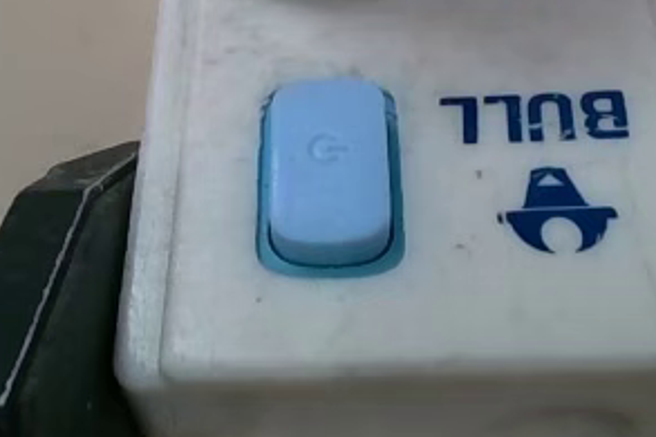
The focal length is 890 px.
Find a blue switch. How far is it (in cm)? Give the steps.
Pixel: (328, 184)
Edge pixels: (263, 177), (390, 177)
Size in pixels = 390 - 263 = 127 px
True size ≈ 1.1 cm
Depth = focal length × true size / size in pixels = 890 × 1.1 / 127 = 7.7 cm
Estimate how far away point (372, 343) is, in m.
0.072
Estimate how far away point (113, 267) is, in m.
0.078
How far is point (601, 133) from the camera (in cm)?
8.4
